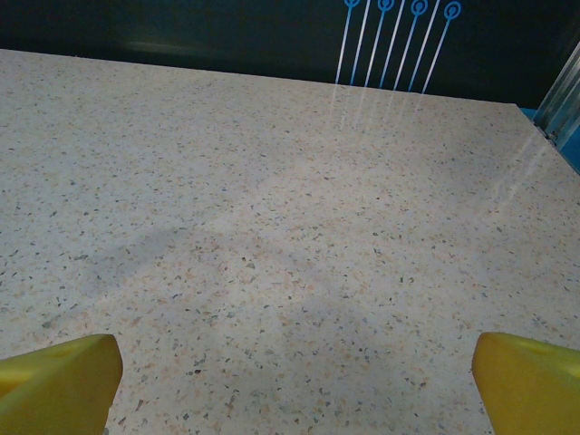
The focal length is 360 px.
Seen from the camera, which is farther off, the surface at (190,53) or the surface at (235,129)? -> surface at (190,53)
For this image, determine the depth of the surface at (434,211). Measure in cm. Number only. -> 27.2
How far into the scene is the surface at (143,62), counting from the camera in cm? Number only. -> 43.4
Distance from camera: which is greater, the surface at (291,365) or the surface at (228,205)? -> surface at (228,205)
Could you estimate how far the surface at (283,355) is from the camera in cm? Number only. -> 18.0
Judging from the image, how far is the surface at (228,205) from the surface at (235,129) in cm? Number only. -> 10.3
